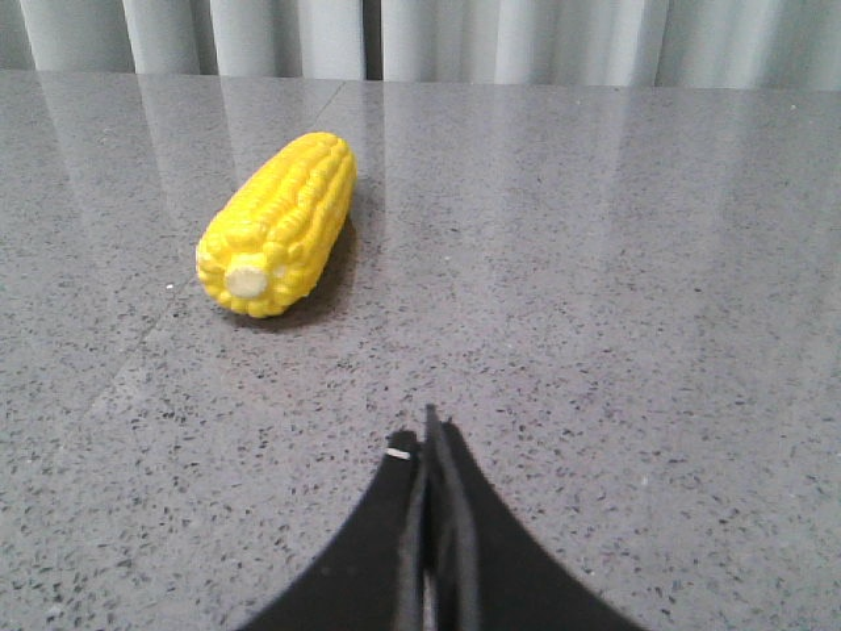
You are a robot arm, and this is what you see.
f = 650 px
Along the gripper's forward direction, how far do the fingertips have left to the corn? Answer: approximately 15.0 cm
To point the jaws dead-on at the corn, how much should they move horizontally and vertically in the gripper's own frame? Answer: 5.8 cm left, 1.0 cm up
